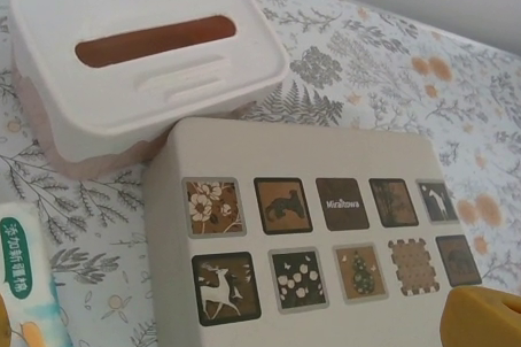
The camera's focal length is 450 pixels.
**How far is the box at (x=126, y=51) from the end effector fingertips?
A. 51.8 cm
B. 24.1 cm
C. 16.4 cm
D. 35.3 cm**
B

